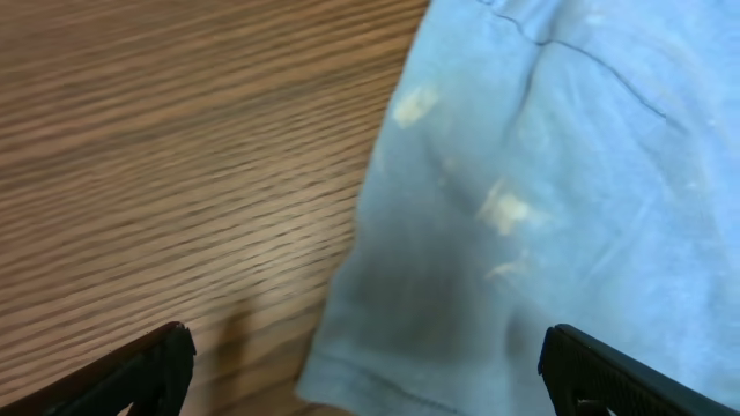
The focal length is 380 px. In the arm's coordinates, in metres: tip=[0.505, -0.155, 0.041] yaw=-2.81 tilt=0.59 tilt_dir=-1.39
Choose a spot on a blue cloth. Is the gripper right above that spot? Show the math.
Blue cloth: pixel (548, 209)
Where the gripper would land: (355, 319)
Gap right in the picture ≈ 0.071 m
Gap up in the picture ≈ 0.040 m
Picture right, in the arm's axes = (cos(yaw), sin(yaw)) = (cos(-2.81), sin(-2.81)) = (-0.946, -0.326)
Picture up, in the arm's axes = (-sin(yaw), cos(yaw)) = (0.326, -0.946)
Move = gap right × picture right + gap up × picture up = 0.071 × (-0.946, -0.326) + 0.040 × (0.326, -0.946) = (-0.054, -0.061) m
Goal = tip + move = (0.505, -0.155) + (-0.054, -0.061) = (0.451, -0.216) m
Length of the move = √((-0.054)² + (-0.061)²) = 0.081 m
Lined up (within 0.02 m)? 0.081 ≥ 0.02, so no
